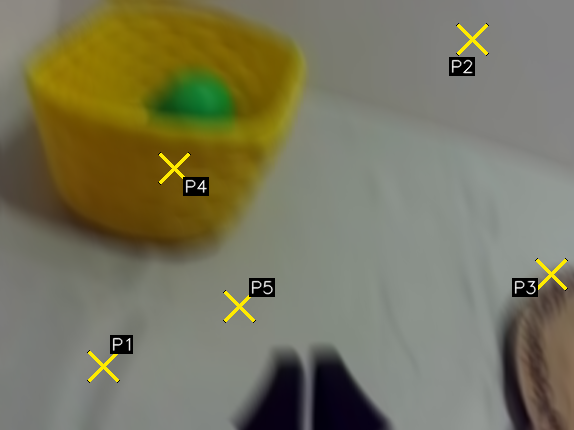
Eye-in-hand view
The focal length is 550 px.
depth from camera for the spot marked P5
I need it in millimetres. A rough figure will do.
364 mm.

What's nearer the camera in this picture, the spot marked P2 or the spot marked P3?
The spot marked P3.

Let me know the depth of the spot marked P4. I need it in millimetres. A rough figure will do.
327 mm.

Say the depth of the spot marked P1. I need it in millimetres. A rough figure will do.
301 mm.

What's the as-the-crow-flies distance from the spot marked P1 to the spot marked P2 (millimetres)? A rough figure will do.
523 mm.

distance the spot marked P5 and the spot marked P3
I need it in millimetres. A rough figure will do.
295 mm.

